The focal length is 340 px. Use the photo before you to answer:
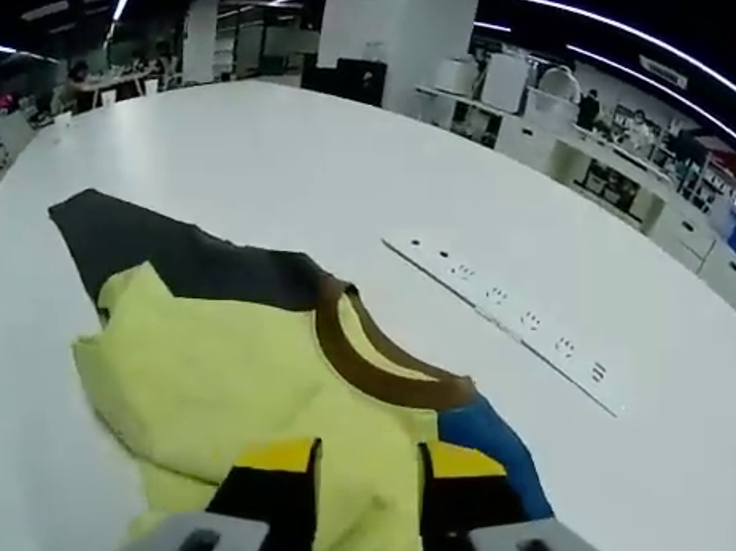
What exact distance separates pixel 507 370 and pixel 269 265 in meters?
0.217

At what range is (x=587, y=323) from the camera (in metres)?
0.299

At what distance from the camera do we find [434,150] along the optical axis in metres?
0.700

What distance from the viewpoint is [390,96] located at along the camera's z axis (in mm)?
2357

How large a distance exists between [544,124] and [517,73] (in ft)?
1.263

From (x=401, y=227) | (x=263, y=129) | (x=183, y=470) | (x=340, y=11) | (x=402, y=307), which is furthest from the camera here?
(x=340, y=11)

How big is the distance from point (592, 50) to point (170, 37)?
23.078 ft

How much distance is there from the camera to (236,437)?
16.0cm

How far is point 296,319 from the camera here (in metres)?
0.242

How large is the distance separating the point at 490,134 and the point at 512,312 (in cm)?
409.1

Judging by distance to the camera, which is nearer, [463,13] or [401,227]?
[401,227]

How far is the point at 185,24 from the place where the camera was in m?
3.880

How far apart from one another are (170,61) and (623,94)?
7298 millimetres

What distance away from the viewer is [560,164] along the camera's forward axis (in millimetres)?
1945

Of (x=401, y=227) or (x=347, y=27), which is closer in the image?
(x=401, y=227)

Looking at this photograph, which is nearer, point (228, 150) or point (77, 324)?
point (77, 324)

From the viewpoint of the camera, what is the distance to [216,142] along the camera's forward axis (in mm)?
575

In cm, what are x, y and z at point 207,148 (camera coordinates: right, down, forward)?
(-29.6, -23.8, 53.9)

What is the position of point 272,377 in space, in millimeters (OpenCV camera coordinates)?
(-60, 64, 199)

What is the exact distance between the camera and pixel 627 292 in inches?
14.40

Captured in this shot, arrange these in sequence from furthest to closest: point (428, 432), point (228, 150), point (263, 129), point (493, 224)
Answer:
point (263, 129) > point (228, 150) > point (493, 224) > point (428, 432)

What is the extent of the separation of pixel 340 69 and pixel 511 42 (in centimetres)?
421.1

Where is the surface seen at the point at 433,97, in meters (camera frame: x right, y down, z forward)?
(0.546, -1.488, 2.485)
